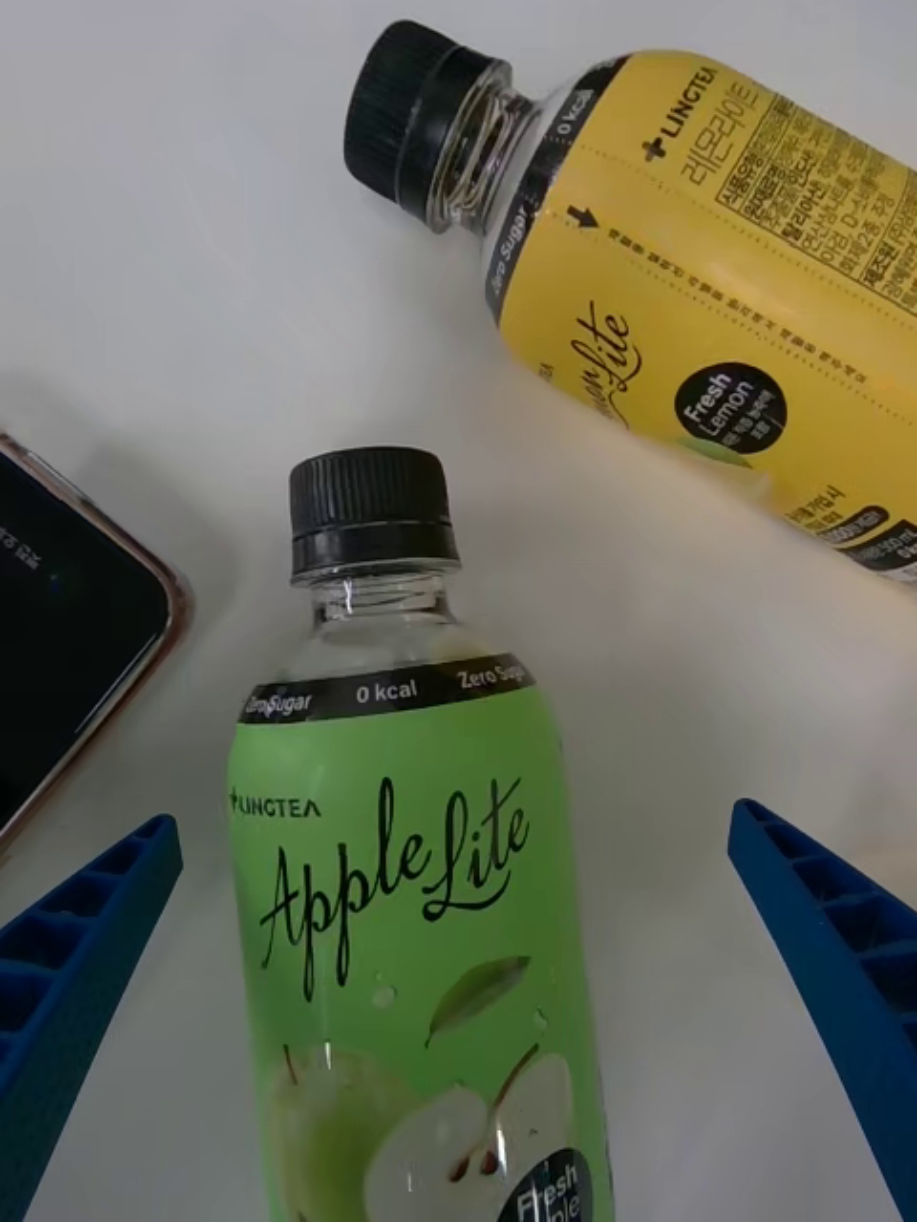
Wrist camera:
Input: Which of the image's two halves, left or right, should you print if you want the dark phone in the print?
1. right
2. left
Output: 2.
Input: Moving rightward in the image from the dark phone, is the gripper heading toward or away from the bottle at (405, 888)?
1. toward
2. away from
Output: 1.
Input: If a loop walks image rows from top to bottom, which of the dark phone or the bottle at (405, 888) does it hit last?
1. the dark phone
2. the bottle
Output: 2.
